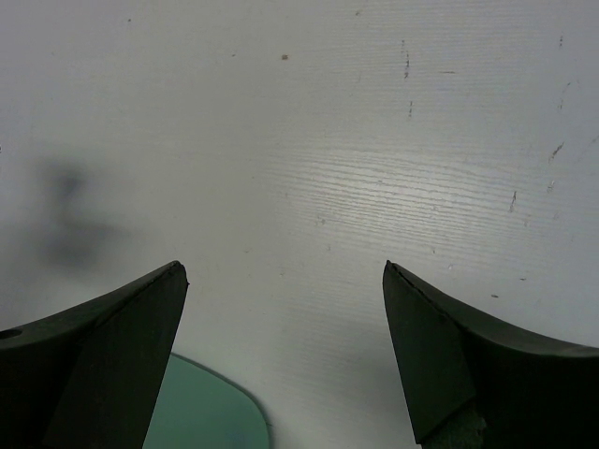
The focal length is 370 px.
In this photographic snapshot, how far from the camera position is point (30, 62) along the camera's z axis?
1.527 ft

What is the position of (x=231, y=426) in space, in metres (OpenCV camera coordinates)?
(-0.058, 0.168, 0.311)

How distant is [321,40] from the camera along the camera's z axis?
1.061 ft

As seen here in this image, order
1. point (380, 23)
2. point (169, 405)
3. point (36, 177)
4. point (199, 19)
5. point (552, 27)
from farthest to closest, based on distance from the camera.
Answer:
1. point (36, 177)
2. point (199, 19)
3. point (169, 405)
4. point (380, 23)
5. point (552, 27)

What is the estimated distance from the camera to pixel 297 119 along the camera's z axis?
32.6cm

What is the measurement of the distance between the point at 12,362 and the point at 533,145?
0.995 feet

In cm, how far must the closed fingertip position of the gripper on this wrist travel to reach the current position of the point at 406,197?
17.0

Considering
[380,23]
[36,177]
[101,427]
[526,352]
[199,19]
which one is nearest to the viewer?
[526,352]

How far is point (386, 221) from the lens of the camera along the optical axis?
0.291 metres

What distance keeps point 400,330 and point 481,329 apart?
48mm

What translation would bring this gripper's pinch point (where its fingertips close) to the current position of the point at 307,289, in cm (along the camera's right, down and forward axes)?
(1.3, 3.4, 16.1)

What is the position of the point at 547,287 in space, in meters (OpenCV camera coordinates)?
(0.170, 0.040, 0.249)

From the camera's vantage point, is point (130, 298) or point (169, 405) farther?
point (169, 405)

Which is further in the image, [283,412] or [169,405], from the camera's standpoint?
[169,405]

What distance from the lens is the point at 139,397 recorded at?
0.347 ft

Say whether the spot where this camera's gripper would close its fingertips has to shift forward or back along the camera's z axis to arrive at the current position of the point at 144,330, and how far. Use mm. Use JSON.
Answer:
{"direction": "back", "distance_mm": 41}

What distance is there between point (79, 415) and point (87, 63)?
0.471 metres

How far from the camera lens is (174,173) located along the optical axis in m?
0.370

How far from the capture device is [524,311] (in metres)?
0.252

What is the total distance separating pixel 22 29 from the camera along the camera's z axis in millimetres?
476

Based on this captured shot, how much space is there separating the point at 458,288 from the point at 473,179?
82 mm

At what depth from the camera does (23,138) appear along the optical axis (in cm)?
46.0

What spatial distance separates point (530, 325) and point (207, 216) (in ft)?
0.916

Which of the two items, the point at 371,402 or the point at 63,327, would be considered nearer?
the point at 63,327

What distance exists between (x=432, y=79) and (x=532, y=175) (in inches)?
4.09

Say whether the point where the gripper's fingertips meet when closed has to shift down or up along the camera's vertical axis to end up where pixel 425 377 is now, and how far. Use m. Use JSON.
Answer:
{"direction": "down", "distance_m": 0.025}

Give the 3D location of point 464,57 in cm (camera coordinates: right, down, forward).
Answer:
(12.7, -13.3, 28.0)
